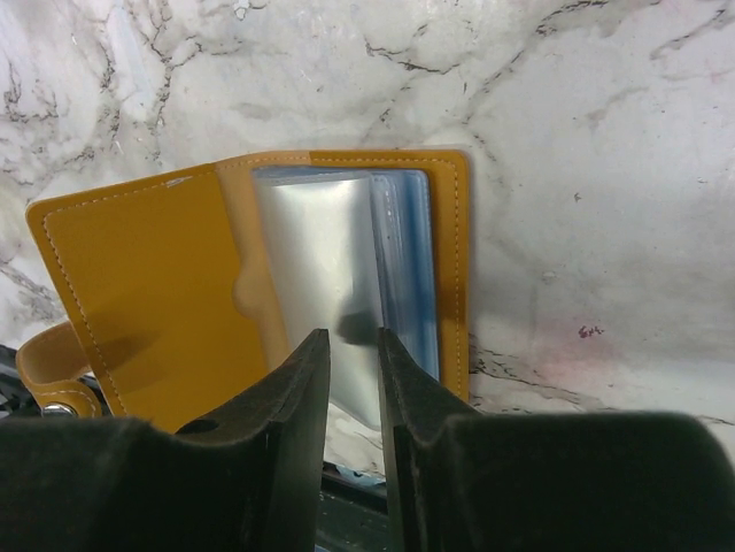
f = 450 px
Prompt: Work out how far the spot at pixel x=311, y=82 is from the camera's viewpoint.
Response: Approx. 151 mm.

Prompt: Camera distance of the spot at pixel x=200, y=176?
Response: Approx. 159 mm.

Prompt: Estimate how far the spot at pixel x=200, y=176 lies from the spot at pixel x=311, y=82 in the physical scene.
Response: Approx. 51 mm.

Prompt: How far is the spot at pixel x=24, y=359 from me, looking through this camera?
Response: Approx. 140 mm.

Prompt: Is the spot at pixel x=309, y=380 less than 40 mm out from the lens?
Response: No.

